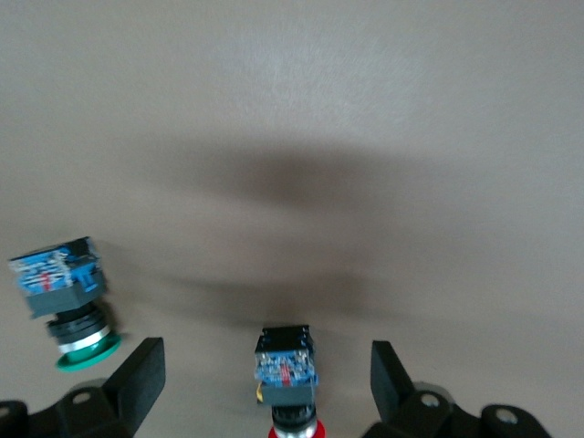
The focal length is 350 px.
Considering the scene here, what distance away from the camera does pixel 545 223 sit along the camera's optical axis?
20.7 centimetres

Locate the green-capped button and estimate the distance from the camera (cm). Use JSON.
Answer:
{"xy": [68, 301], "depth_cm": 21.1}

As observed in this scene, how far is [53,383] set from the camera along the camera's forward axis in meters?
0.264

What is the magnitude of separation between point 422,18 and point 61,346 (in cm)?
28.2

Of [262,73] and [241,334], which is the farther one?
[241,334]

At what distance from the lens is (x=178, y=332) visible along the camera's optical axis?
0.803 feet

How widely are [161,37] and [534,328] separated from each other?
287 mm

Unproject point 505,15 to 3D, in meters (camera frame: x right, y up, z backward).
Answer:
(0.110, 0.106, -0.181)

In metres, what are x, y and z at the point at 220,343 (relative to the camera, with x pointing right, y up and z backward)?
(-0.051, -0.086, -0.245)

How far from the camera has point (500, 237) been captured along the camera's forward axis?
212 millimetres

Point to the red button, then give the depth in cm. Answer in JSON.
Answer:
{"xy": [287, 374], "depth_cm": 21.5}

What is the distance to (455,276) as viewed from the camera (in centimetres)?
22.0

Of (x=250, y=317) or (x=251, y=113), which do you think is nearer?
(x=251, y=113)

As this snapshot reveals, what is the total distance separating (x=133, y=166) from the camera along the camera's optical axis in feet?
0.706

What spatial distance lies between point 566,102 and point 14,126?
32.0 centimetres

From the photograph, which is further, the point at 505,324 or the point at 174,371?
the point at 174,371

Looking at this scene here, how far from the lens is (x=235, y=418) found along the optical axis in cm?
26.2

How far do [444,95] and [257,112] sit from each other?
104 millimetres

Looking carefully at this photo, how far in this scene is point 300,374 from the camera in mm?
214
